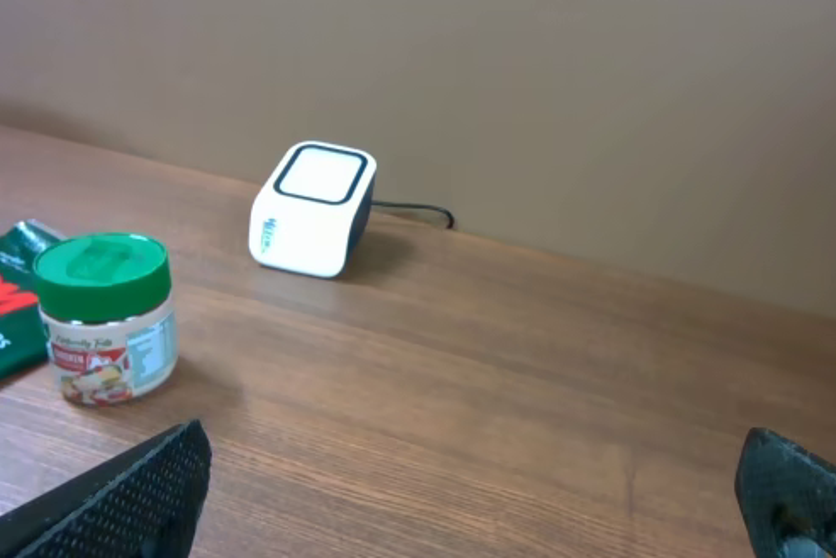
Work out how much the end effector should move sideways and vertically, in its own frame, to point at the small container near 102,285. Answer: left: 19.9 cm; down: 6.7 cm
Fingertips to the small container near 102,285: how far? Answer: 28.0 cm
